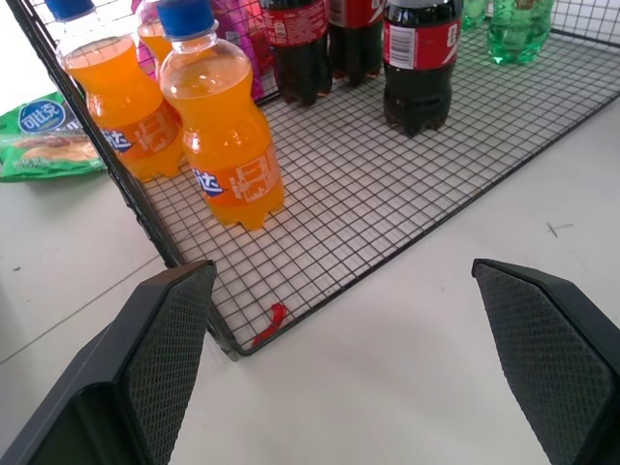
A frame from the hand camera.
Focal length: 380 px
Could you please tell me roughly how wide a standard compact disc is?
About 12 centimetres
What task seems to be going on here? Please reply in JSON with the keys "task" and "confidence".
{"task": "picking up or arranging drink bottles on a wire mesh rack", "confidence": "medium"}
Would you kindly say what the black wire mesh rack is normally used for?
It is normally used for holding or displaying items so that they stay organised.
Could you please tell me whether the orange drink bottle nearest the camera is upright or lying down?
It is standing upright.
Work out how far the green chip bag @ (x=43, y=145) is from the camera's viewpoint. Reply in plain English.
That's 0.371 metres.
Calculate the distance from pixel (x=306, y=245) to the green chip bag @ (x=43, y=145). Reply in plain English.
Looks like 0.294 metres.
